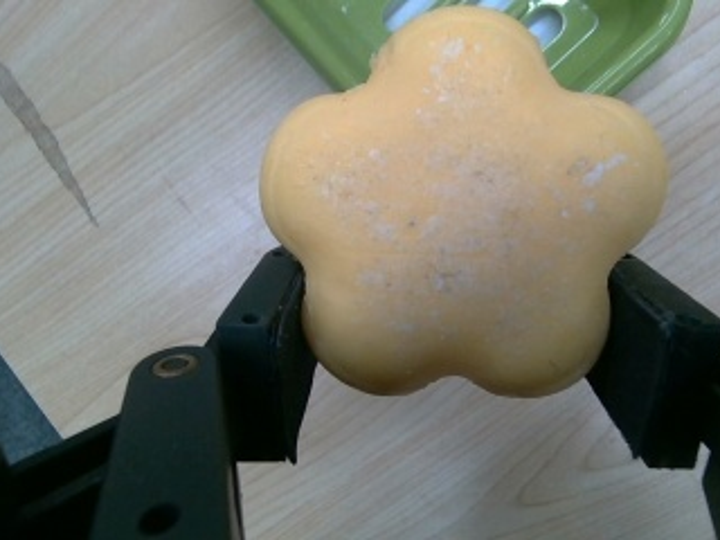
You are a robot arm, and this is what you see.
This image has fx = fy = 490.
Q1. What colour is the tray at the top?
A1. The tray is green.

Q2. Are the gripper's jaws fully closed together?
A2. No, they're apart

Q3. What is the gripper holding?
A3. A flower-shaped object

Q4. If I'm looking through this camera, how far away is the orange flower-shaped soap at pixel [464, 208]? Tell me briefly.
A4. Maybe 68 mm.

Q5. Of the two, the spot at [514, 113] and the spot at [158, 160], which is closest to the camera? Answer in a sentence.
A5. The spot at [514, 113] is nearer the lens.

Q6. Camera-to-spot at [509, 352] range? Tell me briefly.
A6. Roughly 74 mm.

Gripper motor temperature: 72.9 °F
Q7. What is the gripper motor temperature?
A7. The gripper motor temperature is 72.9 °F.

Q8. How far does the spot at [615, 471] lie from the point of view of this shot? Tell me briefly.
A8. Roughly 172 mm.

